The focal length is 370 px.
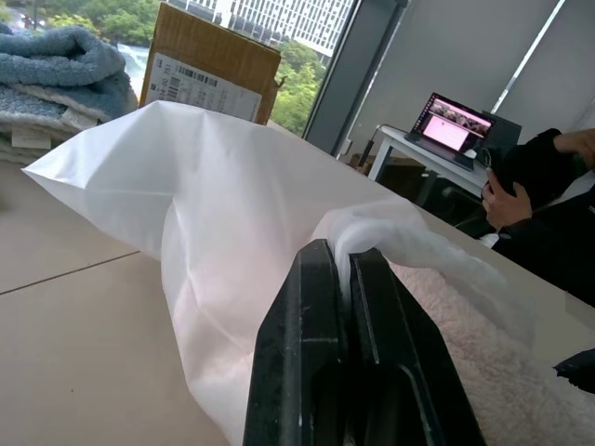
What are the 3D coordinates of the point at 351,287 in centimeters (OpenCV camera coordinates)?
(1.0, 1.2, 7.2)

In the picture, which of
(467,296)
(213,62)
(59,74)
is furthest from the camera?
(213,62)

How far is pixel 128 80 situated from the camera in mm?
421

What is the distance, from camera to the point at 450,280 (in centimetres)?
9.7

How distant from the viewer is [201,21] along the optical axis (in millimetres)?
445

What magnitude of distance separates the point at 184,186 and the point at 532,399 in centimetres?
14.2

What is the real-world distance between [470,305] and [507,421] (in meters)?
0.03

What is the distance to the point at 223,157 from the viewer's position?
0.474 ft

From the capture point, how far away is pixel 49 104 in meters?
0.33

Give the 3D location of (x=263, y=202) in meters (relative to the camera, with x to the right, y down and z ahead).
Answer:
(-0.013, -0.009, 0.130)

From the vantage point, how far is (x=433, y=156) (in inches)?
50.86

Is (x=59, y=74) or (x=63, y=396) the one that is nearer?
(x=63, y=396)

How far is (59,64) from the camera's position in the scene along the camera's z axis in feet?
1.10

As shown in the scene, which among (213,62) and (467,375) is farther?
(213,62)

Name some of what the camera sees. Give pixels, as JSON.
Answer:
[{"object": "laptop", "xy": [453, 124]}]

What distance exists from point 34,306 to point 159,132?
13.9 centimetres

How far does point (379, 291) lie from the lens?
69 mm

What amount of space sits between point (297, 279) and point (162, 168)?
119 millimetres
